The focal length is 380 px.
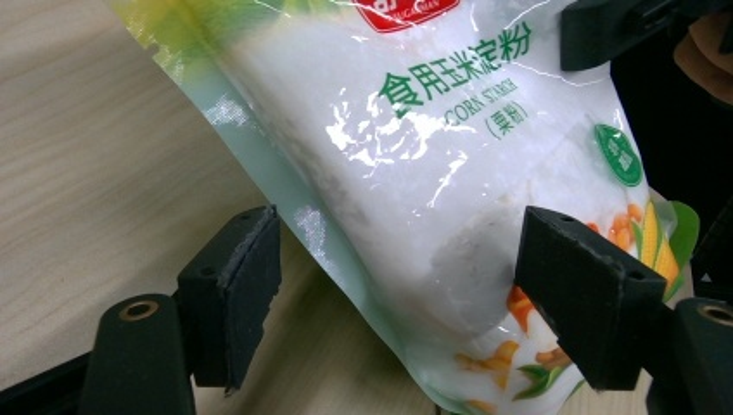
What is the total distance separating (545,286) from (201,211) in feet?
0.40

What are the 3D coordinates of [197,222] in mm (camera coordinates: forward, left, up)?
(142, 64, -5)

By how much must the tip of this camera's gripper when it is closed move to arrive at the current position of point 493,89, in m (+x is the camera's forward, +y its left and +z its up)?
(0.006, -0.031, 0.045)

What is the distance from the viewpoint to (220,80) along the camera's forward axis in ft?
0.30

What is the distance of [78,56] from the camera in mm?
159

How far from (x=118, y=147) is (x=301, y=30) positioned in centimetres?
9.2

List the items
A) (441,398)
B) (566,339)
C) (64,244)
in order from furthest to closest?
(64,244), (441,398), (566,339)

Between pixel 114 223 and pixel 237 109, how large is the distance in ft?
0.24

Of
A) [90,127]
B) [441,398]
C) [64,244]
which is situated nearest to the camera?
[441,398]

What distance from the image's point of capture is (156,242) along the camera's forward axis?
0.13m

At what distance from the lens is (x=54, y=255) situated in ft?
0.39

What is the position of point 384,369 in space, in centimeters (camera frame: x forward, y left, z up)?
(14.1, -0.7, -6.1)

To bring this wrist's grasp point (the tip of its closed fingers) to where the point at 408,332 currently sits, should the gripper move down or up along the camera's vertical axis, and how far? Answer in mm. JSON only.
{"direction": "down", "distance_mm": 26}

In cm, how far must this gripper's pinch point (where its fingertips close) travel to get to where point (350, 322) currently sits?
5.1

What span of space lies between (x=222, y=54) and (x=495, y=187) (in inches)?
3.25

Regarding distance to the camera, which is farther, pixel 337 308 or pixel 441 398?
pixel 337 308

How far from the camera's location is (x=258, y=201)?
15.6 cm

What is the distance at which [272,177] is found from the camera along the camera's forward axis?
0.10m

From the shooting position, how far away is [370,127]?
0.09m

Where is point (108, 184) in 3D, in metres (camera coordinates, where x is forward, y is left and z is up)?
(0.136, 0.094, 0.009)

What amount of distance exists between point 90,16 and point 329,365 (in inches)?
7.41

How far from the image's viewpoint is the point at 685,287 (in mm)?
249

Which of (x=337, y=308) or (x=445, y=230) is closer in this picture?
(x=445, y=230)

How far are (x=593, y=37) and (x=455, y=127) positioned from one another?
2.76 inches

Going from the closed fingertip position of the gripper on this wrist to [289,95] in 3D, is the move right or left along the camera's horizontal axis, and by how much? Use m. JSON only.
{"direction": "left", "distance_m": 0.029}

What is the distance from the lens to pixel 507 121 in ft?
0.39

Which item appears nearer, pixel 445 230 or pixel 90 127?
pixel 445 230
